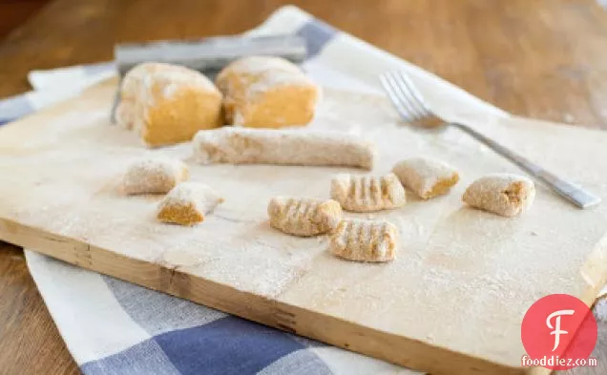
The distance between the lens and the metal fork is 774 mm.
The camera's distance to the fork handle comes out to 682 mm.
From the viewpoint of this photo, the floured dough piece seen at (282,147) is 717 mm away.
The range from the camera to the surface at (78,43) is 1005 mm.
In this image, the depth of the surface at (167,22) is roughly 1052 mm.
